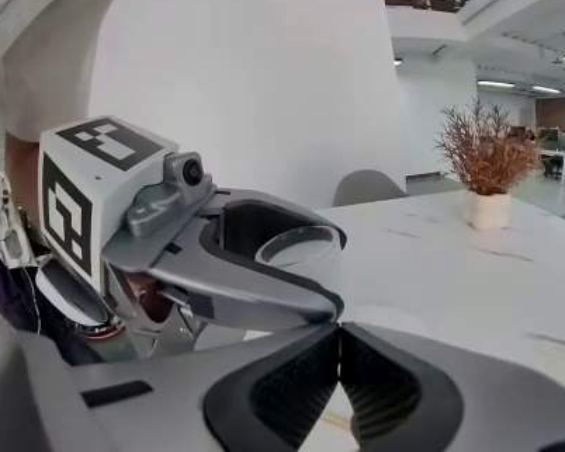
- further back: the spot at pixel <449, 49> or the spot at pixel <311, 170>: The spot at pixel <449, 49>
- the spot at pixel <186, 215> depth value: 0.15 metres
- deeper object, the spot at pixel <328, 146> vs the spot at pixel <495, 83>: The spot at pixel <495, 83>
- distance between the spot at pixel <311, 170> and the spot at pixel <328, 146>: 0.18 metres
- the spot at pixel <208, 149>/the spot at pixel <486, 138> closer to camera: The spot at pixel <486, 138>
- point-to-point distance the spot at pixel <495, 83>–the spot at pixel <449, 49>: 1.35 metres
